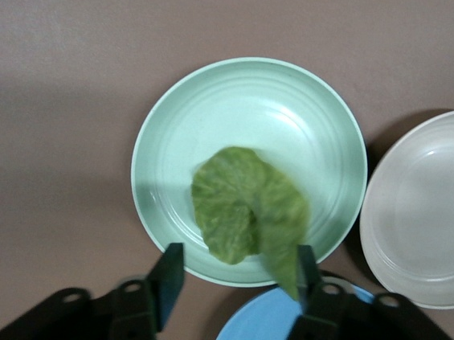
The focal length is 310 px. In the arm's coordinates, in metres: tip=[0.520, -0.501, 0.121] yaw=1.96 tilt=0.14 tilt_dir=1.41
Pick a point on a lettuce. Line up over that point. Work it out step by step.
Lettuce: at (250, 215)
Spot straight below the gripper: (233, 202)
Gap right in the image ≈ 0.013 m
Gap up in the image ≈ -0.012 m
Image right, in the arm's axes = (cos(yaw), sin(yaw)) = (cos(1.96), sin(1.96)) = (-0.379, 0.925)
Image up, in the arm's axes = (-sin(yaw), cos(yaw)) = (-0.925, -0.379)
Move = gap right · image right + gap up · image up = 0.013 · (-0.379, 0.925) + (-0.012) · (-0.925, -0.379) = (0.006, 0.017) m
Target = tip + move = (0.520, -0.501) + (0.006, 0.017) = (0.526, -0.484) m
Length of the move = √(0.006² + 0.017²) = 0.018 m
Already lined up (within 0.02 m)? 0.018 < 0.02, so yes
